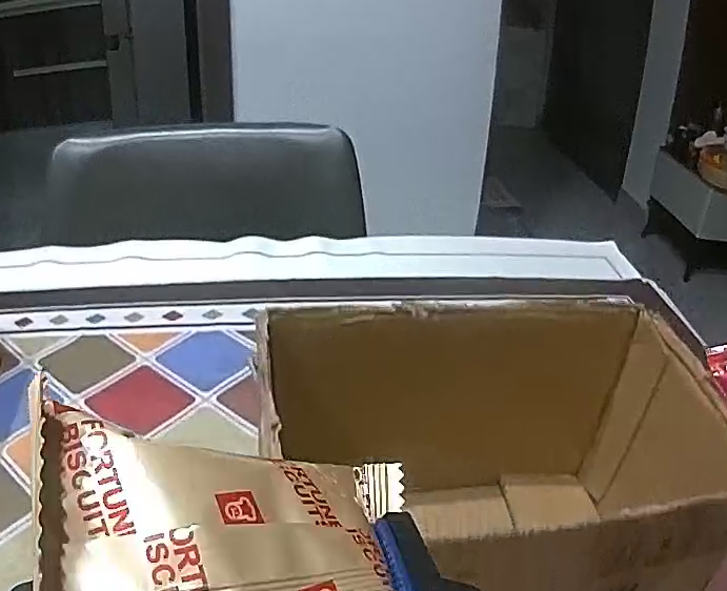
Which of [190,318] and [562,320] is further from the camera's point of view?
[190,318]

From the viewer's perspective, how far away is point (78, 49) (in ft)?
9.584

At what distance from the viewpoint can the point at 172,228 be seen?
711 mm

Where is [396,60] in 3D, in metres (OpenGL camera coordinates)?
(0.086, 0.518, -1.368)

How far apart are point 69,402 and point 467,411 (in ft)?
0.998

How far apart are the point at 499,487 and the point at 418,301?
0.242 m

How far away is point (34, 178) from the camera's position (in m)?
2.530

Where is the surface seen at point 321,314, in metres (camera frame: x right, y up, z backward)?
(-0.021, -0.010, -0.328)

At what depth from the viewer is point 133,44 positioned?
1.444 m

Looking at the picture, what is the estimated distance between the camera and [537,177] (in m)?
2.986

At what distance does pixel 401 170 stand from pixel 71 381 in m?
1.137

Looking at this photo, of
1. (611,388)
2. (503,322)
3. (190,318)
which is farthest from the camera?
(190,318)

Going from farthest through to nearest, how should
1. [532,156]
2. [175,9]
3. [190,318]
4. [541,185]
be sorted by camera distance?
[532,156]
[541,185]
[175,9]
[190,318]

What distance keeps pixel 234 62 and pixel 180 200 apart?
2.354ft

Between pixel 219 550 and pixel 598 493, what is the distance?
0.389 m

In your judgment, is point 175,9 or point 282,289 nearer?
point 282,289

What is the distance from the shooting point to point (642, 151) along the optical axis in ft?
8.549

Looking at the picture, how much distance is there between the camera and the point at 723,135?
216.0cm

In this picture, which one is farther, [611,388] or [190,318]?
[190,318]

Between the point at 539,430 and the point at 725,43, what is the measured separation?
2.477m

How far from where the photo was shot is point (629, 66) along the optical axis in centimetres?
265.8

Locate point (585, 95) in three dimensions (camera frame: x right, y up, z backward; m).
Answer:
(1.172, 1.038, -3.114)

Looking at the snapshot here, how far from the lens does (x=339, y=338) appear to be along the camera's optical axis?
0.335 metres
